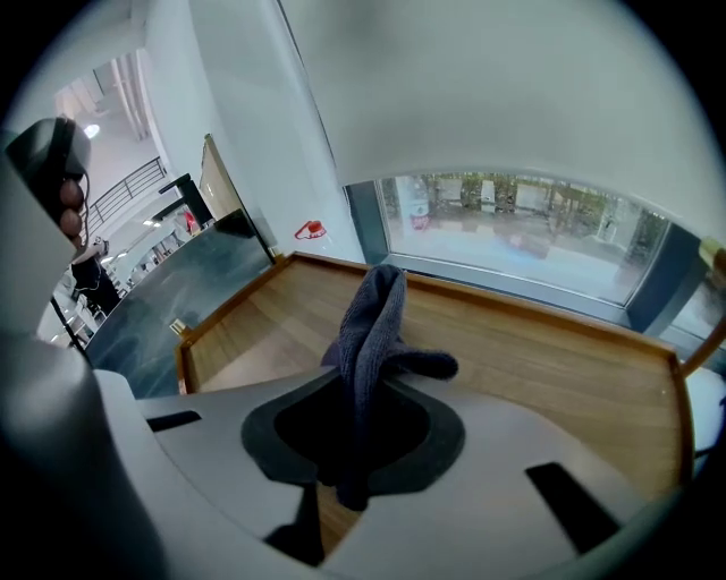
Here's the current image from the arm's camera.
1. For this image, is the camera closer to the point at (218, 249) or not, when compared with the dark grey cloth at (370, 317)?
no
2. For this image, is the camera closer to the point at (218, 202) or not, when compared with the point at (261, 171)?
no
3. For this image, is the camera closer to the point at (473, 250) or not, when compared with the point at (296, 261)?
no
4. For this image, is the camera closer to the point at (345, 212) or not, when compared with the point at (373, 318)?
no
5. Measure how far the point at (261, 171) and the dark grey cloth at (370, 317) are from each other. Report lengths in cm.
37.5 cm
